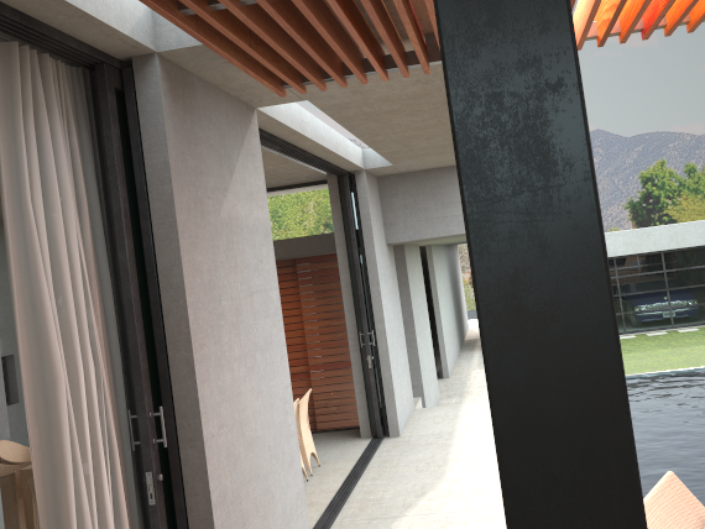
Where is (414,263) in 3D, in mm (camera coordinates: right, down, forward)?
(1086, -19, 19203)

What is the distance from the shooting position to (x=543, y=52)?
3.30ft

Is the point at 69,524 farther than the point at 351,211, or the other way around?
the point at 351,211

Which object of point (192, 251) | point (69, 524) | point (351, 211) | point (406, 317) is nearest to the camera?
point (69, 524)

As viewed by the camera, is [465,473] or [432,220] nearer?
[465,473]

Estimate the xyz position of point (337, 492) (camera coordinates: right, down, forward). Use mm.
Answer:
(-150, 2134, 10391)

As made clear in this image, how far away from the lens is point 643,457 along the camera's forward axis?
1045 centimetres

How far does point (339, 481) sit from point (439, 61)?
622 centimetres

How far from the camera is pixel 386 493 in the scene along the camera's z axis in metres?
10.2

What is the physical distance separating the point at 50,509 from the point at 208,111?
8.11 feet

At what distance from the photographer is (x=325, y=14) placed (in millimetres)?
4428

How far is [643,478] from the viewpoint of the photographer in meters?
9.59

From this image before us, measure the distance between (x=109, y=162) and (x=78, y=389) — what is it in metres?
1.08

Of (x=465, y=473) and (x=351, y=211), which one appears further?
(x=351, y=211)

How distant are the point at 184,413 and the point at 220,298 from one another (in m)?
0.82

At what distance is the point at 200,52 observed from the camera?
5338 millimetres

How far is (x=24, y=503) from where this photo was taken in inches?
361

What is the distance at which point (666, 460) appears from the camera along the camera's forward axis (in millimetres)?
10211

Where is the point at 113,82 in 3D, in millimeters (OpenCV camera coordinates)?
(-1142, -870, 5135)

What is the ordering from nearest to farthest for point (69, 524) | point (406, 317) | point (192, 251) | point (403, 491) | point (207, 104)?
point (69, 524), point (192, 251), point (207, 104), point (403, 491), point (406, 317)

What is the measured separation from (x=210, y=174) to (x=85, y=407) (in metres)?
1.68

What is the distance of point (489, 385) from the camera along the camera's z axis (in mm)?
1019

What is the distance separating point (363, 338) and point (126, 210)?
27.7 ft
